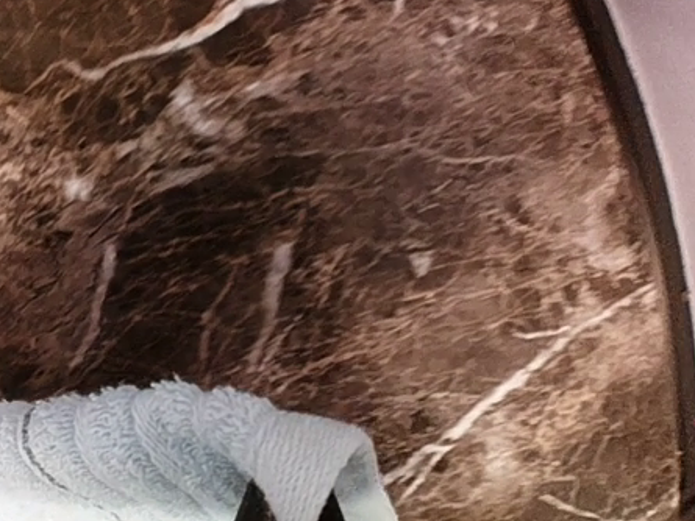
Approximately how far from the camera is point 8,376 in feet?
0.47

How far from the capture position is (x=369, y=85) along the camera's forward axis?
0.547 ft

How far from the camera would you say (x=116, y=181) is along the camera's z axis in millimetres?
148

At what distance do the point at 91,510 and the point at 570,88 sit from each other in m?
0.22

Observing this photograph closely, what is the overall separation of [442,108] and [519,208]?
0.04 meters

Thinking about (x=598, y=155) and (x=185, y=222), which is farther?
(x=598, y=155)

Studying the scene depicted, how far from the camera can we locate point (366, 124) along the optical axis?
16.7 cm

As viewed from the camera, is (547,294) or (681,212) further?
(681,212)

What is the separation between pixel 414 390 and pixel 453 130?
0.09 m

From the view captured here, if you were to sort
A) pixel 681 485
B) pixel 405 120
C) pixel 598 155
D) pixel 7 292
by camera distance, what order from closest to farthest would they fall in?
pixel 7 292 < pixel 405 120 < pixel 598 155 < pixel 681 485

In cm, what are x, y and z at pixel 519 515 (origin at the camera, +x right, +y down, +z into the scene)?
(7.2, 10.4, 19.6)

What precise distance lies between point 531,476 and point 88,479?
16.2 centimetres

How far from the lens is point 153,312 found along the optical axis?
154 millimetres

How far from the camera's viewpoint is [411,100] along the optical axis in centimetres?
17.1

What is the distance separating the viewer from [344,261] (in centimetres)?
16.8

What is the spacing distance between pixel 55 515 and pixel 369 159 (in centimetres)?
14.5

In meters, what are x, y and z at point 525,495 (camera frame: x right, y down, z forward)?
(0.073, 0.095, 0.196)

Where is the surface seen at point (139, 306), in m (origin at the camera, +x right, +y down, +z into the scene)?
(-0.062, 0.014, 0.153)

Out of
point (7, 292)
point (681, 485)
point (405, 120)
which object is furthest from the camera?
point (681, 485)

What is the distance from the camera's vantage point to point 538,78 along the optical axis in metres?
0.18

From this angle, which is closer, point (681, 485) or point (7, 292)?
point (7, 292)

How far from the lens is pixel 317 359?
6.63 inches
